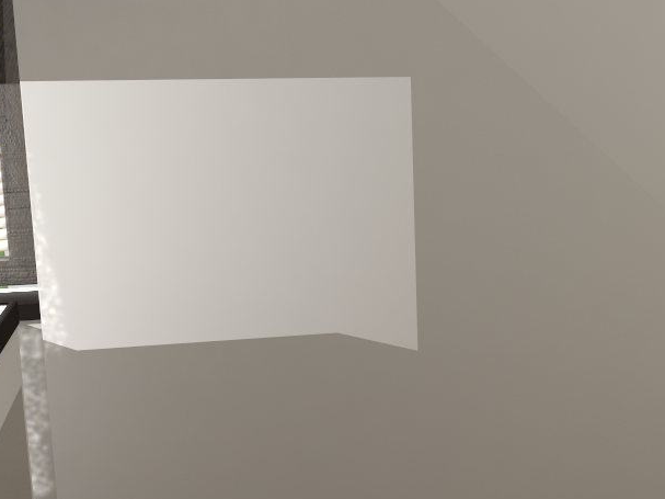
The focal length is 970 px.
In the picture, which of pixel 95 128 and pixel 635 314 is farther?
pixel 635 314

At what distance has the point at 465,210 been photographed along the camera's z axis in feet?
9.87

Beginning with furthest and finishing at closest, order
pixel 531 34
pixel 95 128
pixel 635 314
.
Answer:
pixel 635 314 → pixel 531 34 → pixel 95 128

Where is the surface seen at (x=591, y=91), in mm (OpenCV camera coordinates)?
(811, -495, 3026)

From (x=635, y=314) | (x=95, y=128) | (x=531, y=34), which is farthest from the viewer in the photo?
(x=635, y=314)

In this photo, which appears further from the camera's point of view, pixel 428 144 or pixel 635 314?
pixel 635 314

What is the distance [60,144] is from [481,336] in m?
1.38

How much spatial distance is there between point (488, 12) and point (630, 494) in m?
1.68

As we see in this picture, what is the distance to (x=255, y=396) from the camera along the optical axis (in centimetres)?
297

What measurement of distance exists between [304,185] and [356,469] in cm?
92

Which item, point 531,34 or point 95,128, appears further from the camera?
point 531,34

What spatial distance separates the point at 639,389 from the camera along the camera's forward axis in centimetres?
320

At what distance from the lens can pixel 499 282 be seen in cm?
306

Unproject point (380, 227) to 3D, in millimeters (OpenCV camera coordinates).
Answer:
(148, -66, 2969)

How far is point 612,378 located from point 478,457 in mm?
528

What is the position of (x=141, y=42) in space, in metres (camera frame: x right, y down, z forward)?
(-0.52, -0.57, 2.78)

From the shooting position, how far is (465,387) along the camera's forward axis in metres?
3.09

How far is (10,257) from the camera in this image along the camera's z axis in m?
3.06

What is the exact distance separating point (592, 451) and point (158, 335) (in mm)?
1486

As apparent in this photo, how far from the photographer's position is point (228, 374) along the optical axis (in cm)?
295

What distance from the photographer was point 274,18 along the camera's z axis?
9.29 ft

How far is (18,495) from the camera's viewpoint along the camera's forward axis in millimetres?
2348

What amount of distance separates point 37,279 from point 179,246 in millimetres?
401
